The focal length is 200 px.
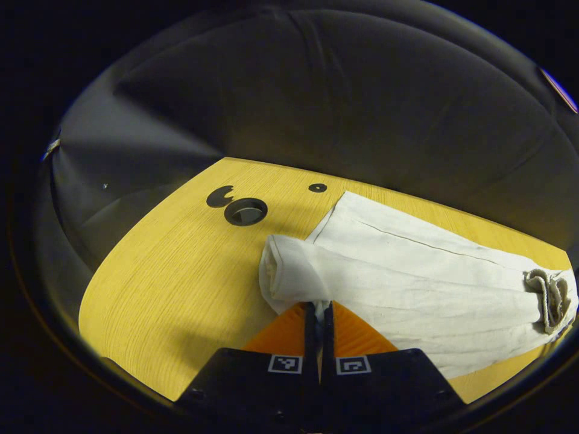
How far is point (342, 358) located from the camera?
0.061 metres

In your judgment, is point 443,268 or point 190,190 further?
point 190,190

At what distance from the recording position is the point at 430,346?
0.095 meters

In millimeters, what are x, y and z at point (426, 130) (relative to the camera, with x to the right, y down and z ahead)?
(145, -112, 152)

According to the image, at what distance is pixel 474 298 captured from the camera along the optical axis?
118 mm

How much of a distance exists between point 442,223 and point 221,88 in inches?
14.77

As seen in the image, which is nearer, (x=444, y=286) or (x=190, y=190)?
(x=444, y=286)

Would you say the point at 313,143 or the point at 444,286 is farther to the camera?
the point at 313,143

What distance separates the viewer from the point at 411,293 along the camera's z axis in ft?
0.464

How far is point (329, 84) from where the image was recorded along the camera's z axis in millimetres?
155

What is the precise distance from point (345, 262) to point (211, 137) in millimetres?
307

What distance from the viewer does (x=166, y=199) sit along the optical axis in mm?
265

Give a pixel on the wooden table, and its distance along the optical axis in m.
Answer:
(178, 271), 0.168 m

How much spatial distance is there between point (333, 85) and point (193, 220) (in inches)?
9.41

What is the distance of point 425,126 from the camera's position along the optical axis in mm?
149

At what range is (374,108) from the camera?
0.161 m

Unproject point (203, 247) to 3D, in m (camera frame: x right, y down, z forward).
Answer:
(-0.094, 0.036, 0.192)

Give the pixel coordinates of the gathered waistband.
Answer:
(546, 295)

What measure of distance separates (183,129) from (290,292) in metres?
0.346
